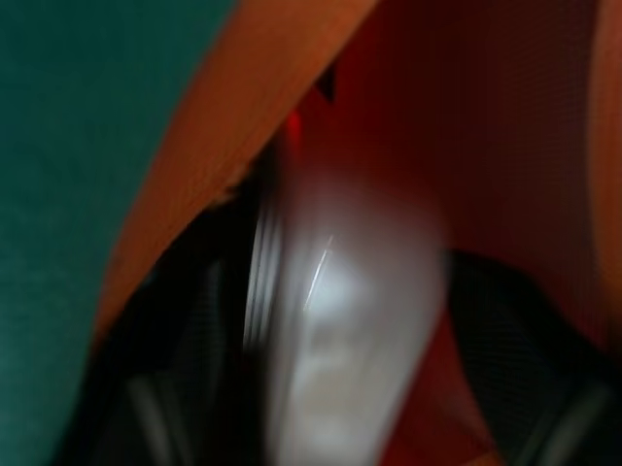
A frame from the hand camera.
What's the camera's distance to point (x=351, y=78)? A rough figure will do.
approx. 10 centimeters
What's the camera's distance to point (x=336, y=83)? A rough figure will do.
approx. 10 centimeters
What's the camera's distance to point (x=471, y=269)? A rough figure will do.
approx. 8 centimeters
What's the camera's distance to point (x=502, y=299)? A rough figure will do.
approx. 7 centimeters
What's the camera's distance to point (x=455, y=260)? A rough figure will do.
approx. 8 centimeters
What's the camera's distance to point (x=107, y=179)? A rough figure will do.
approx. 5 centimeters
